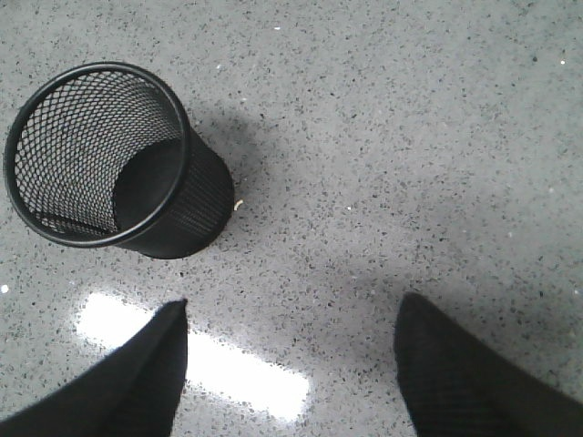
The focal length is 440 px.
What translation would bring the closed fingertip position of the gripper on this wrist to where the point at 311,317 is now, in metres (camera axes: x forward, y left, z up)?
(0.154, -0.010, -0.034)

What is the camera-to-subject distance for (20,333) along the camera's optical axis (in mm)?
287

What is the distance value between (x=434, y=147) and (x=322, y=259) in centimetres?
10.1

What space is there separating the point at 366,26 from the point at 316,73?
0.158ft

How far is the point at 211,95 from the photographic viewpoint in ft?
1.020

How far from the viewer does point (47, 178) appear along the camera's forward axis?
0.764 ft

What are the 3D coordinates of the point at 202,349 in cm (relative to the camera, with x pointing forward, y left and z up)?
(27.4, 5.6, -8.6)

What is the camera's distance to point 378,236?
27.8cm

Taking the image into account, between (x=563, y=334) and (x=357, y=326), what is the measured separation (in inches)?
4.54

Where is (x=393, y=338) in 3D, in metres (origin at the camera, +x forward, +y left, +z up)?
(0.264, -0.058, -0.076)

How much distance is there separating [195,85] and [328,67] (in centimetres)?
9.4

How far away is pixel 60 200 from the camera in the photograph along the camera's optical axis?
0.781ft

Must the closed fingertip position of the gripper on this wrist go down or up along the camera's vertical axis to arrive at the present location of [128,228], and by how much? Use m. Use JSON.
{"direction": "up", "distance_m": 0.024}

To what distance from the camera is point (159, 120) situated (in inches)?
10.48

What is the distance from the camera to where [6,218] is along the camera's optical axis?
30.5 centimetres

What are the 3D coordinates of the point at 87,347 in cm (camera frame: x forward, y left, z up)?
(28.0, 12.9, -8.6)

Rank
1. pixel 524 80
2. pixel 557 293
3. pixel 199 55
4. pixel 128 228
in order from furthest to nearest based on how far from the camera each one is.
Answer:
pixel 199 55
pixel 524 80
pixel 557 293
pixel 128 228

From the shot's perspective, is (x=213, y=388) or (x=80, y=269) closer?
(x=213, y=388)

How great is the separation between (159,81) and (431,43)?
0.188m

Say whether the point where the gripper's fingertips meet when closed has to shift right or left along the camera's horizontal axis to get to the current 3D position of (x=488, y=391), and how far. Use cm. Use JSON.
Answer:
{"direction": "right", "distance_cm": 3.0}

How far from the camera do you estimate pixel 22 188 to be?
0.727 ft

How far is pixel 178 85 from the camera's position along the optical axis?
315 mm

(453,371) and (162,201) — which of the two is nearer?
(453,371)

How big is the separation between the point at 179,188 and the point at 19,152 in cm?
8.5

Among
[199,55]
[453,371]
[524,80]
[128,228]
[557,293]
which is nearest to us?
[453,371]

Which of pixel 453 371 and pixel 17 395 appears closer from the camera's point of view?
pixel 453 371

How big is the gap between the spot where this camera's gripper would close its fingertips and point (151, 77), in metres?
0.149
